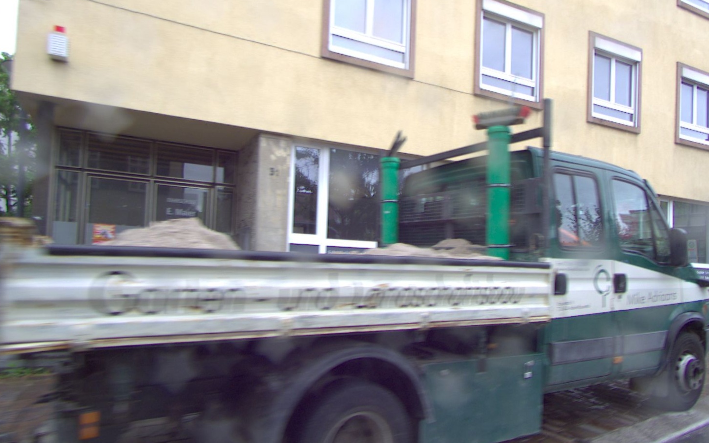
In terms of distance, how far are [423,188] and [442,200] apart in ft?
1.17

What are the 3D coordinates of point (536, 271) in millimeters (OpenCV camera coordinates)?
(1278, 336, 3336)

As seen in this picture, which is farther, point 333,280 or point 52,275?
point 333,280

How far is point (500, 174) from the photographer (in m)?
3.61

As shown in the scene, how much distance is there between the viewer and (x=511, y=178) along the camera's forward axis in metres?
3.65

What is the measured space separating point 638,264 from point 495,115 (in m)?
1.92

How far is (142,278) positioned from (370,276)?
1.14 meters

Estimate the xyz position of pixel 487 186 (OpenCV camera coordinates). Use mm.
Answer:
(996, -253, 3607)

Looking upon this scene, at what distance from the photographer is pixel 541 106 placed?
139 inches

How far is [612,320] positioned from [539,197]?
1.44 metres

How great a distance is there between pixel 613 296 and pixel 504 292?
1.48m

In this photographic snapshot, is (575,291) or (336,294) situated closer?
(336,294)

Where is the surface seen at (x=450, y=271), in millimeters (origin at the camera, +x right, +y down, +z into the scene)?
(587, 295, 2918)

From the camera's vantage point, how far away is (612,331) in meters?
3.92

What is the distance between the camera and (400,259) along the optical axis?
106 inches

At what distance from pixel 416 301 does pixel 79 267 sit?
1708 mm

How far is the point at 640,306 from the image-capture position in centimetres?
415

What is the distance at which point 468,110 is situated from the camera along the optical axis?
3799mm

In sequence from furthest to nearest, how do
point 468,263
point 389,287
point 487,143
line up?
point 487,143, point 468,263, point 389,287

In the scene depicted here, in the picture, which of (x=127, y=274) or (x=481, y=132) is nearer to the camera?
(x=127, y=274)

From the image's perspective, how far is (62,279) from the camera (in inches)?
73.5

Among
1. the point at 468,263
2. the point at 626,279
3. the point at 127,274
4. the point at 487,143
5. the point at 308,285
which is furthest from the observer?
the point at 626,279

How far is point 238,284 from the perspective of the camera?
2.21 m
